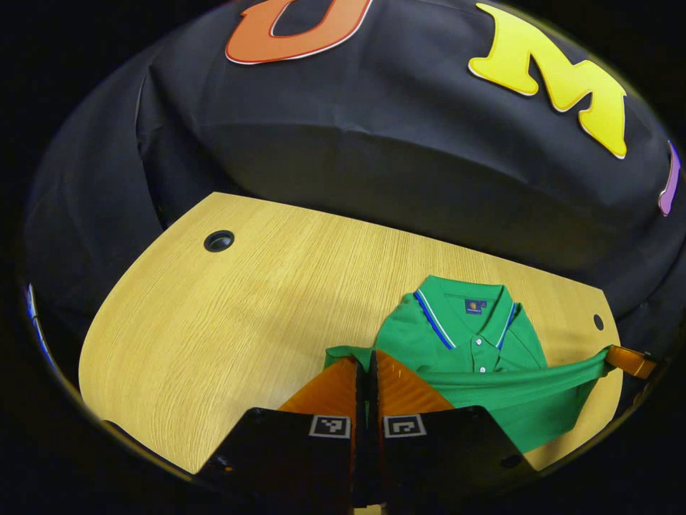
When the spot at pixel 246,337 and the spot at pixel 373,206 are compared by camera distance, the farther is the spot at pixel 373,206.
The distance between the lens and the spot at pixel 391,101 is 233 mm.
The spot at pixel 269,119 and the spot at pixel 231,380 differ in depth, and the closer of them is the spot at pixel 231,380.
The spot at pixel 263,360 and the spot at pixel 231,380 are 46 mm apart.
The camera sees the spot at pixel 263,360 at a depth of 207 mm.
